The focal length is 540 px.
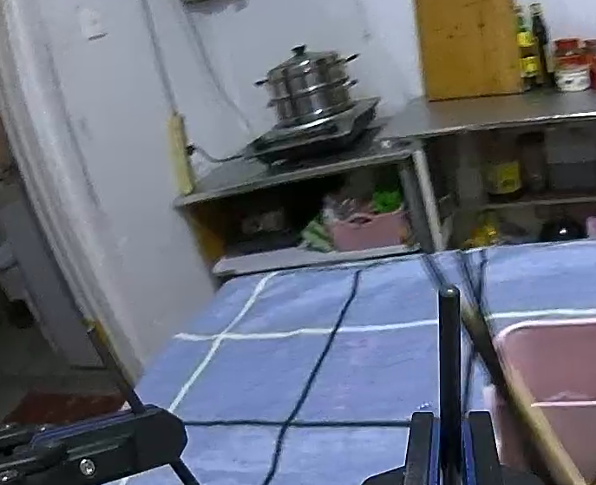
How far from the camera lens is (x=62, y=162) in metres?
1.309

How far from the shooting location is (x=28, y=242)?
6.280 feet

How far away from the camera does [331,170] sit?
136.2 centimetres

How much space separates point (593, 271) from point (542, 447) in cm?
35.2

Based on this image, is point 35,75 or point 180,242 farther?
point 180,242

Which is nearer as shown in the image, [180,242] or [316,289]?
[316,289]

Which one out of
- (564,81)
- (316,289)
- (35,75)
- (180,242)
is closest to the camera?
(316,289)

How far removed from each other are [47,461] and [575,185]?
1.605 meters

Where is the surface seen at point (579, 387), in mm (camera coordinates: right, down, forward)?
(161, 84, 269)

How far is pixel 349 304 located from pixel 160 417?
48.4 centimetres

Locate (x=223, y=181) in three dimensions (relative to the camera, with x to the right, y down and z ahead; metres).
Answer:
(-0.225, -0.179, 1.570)

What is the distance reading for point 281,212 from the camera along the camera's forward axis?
1656mm

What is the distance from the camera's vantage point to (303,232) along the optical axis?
5.192 ft

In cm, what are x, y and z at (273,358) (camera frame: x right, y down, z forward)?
(-2.9, 12.7, 58.5)

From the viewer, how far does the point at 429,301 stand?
0.584 m

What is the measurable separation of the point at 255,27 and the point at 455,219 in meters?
0.968

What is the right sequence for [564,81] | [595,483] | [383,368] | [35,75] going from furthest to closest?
[564,81] → [35,75] → [383,368] → [595,483]

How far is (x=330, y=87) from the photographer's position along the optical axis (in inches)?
58.09

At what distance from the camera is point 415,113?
1.492 meters

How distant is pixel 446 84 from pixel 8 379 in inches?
99.18

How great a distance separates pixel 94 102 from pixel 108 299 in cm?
53.1

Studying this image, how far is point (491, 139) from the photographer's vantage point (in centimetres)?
151.0

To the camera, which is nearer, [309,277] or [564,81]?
[309,277]
